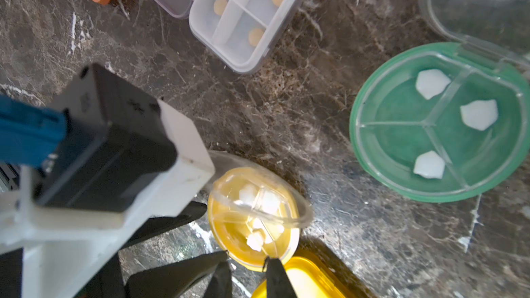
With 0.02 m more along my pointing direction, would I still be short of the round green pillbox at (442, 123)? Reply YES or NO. YES
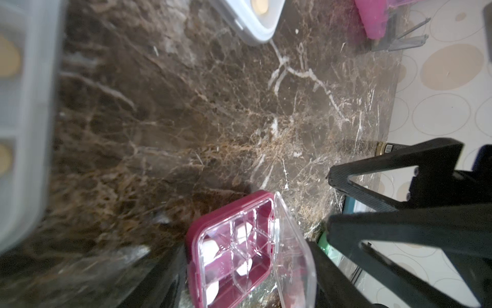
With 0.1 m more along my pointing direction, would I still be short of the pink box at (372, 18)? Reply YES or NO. YES
